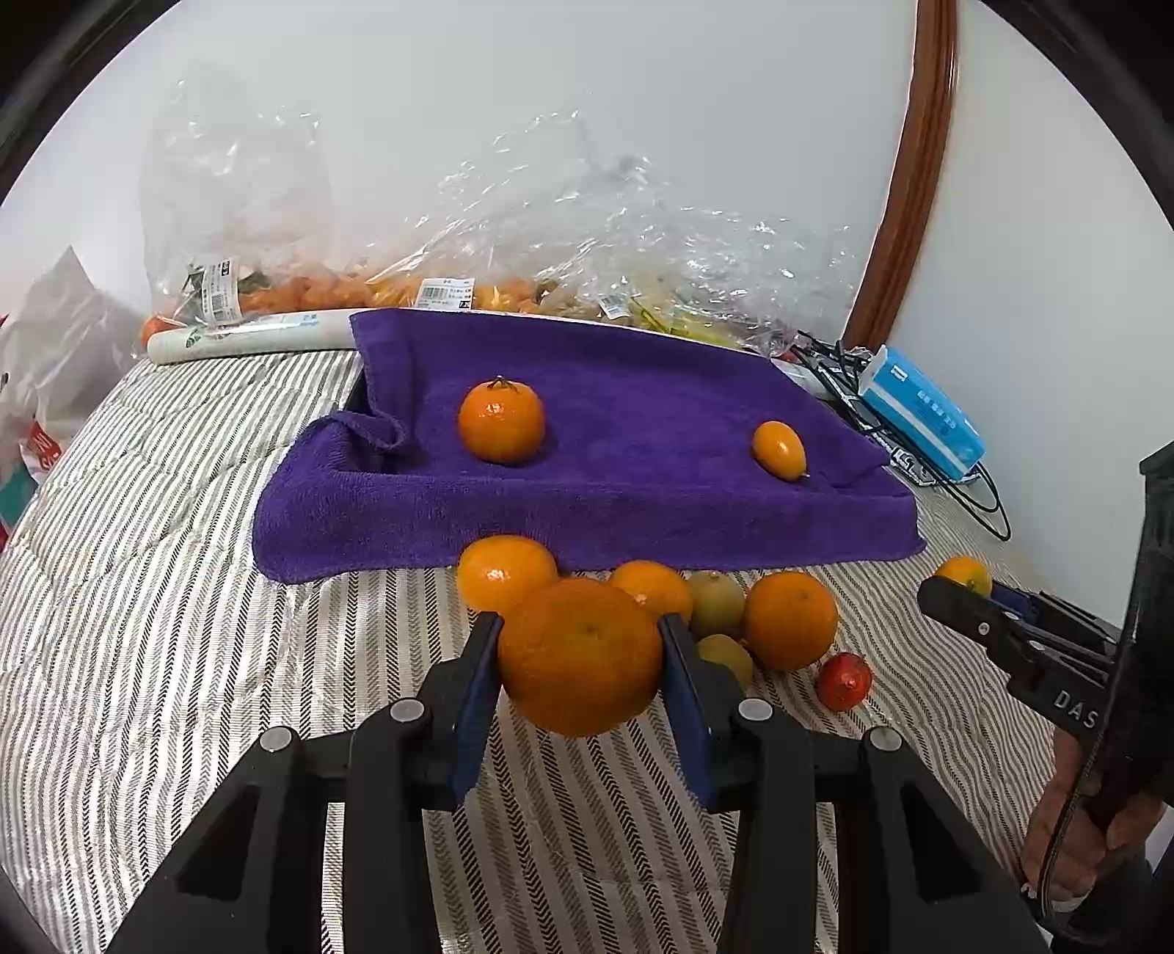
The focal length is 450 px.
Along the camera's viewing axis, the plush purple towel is 0.252 metres out.
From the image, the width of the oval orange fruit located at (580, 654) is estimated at 0.038 metres.
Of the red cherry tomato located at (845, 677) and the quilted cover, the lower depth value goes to the quilted cover.
